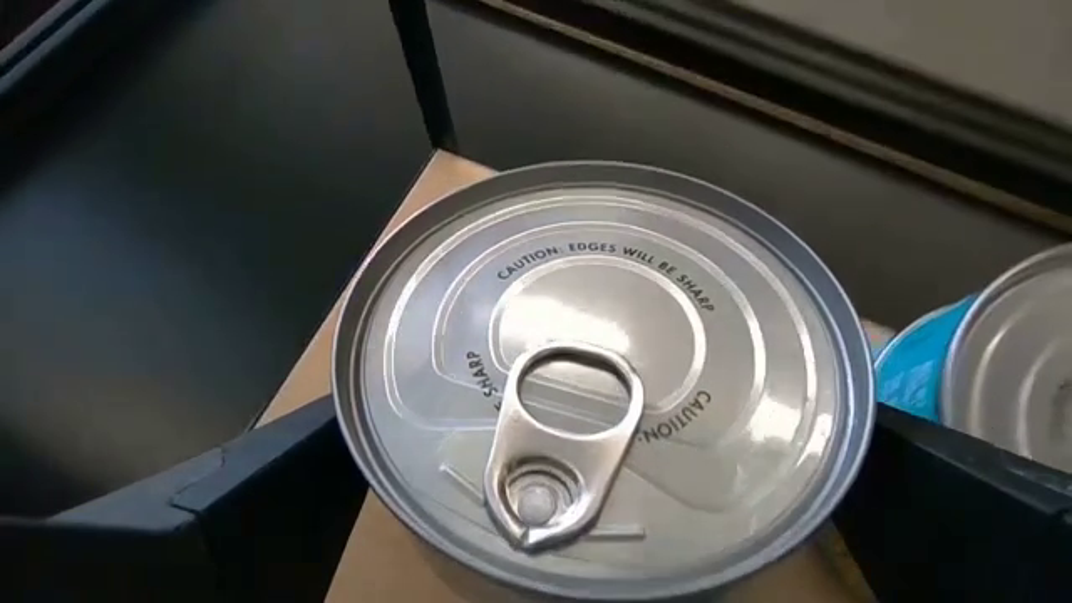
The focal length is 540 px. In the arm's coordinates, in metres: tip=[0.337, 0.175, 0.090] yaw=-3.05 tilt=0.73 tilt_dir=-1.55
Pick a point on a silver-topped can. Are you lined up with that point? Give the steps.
Silver-topped can: at (597, 369)
Going straight down, the gripper lands at: (590, 401)
Gap right in the picture: about -0.002 m
Gap up in the picture: about 0.000 m
Picture right, in the arm's axes = (cos(yaw), sin(yaw)) = (cos(-3.05), sin(-3.05)) = (-0.996, -0.091)
Picture up, in the arm's axes = (-sin(yaw), cos(yaw)) = (0.091, -0.996)
Move = gap right * picture right + gap up * picture up = -0.002 * (-0.996, -0.091) + 0.000 * (0.091, -0.996) = (0.002, 0.000) m
Target = tip + move = (0.337, 0.175) + (0.002, 0.000) = (0.339, 0.175) m
Distance to move = sqrt(0.002^2 + 0.000^2) = 0.002 m
Lined up (within 0.02 m)? 0.002 < 0.02, so yes
